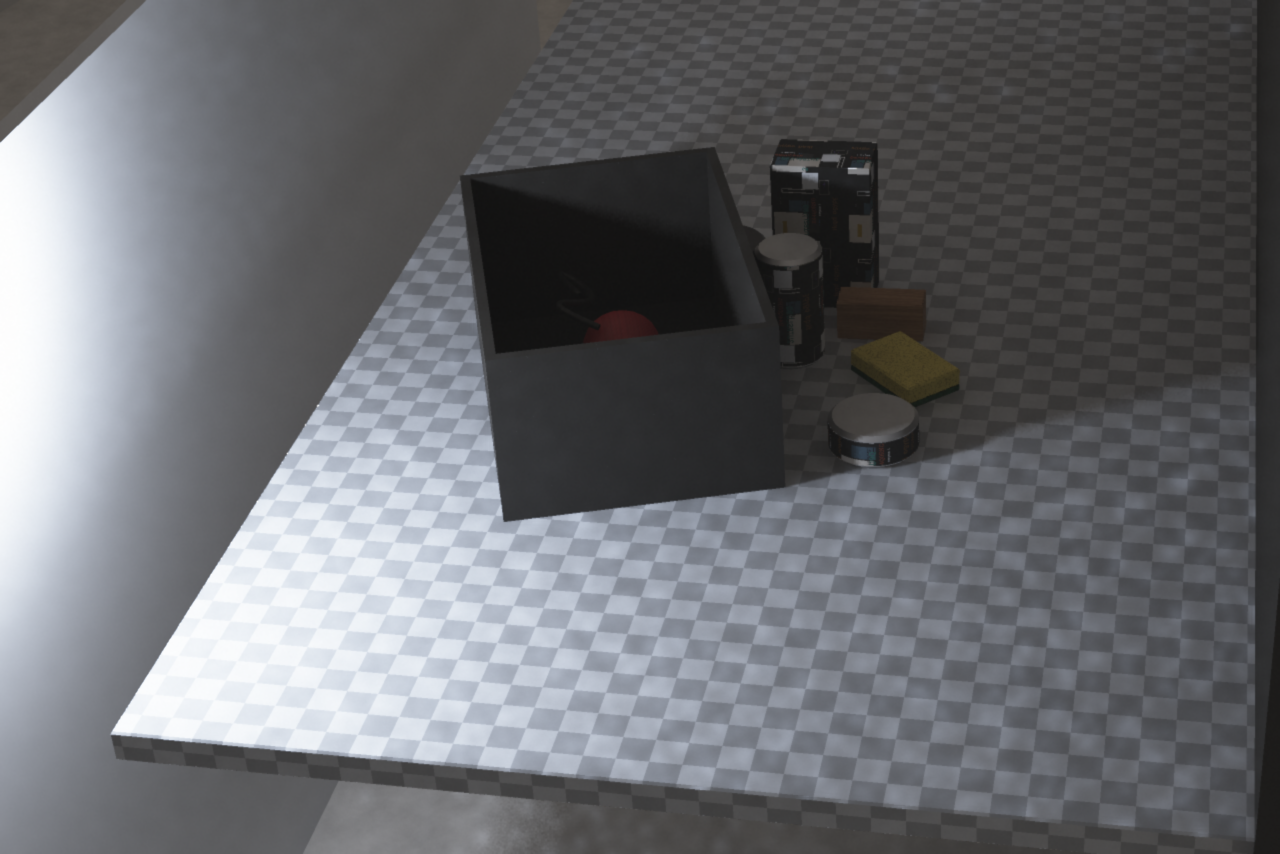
**How far does the block seen at (880, 313) lie from the point of view of this shot, in cm? Round it. Write numbers in words.**
Two hundred thirty-eight centimetres

**How far does the box seen at (830, 206) lie from the point of view of this shot, in cm? Round it. Write numbers in words.**
Two hundred forty centimetres

**How far does point (166, 84) lie from the point of view of this shot, in cm? Round it. Write numbers in words.**
Two hundred thirty-one centimetres

**How far does the can seen at (795, 295) lie from the point of view of this shot, in cm? Round it. Write numbers in words.**
Two hundred thirty-one centimetres

**How far does point (651, 1) lie from the point of view of this shot, in cm? Round it. Write numbers in words.**
Three hundred twenty-two centimetres

**How far does point (741, 473) lie from the point of view of this shot, in cm? Round it. Write numbers in words.**
Two hundred seventeen centimetres

**Between point (1048, 21) and point (697, 269), which is at greater depth?**
Point (1048, 21)

**Estimate the real-world distance between the box seen at (830, 206) and point (1048, 21). [cm] Round it. Write numbers in words.**
Eighty-one centimetres

